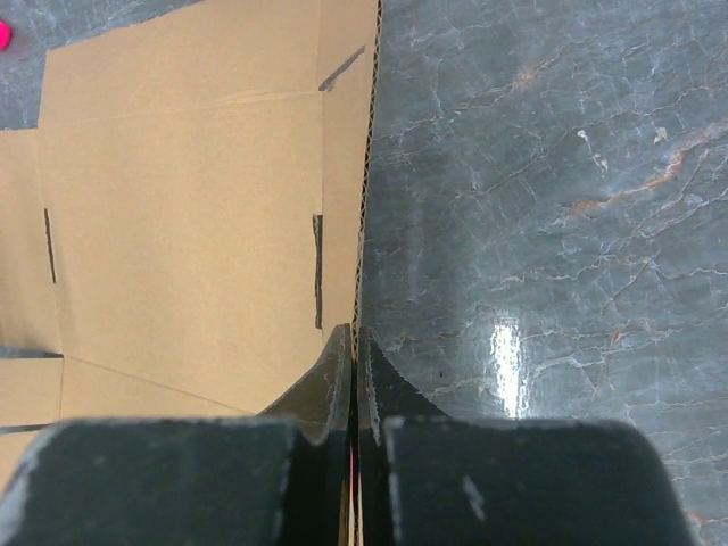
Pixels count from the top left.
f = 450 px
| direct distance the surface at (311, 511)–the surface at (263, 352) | 0.231 m |
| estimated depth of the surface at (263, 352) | 0.273 m |
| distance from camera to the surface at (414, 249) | 0.320 m |
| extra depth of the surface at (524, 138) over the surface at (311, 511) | 0.258 m |
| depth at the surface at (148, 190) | 0.302 m |
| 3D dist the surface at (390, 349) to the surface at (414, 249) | 0.074 m |
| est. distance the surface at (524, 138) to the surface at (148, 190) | 0.262 m |
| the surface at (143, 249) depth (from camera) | 0.311 m |
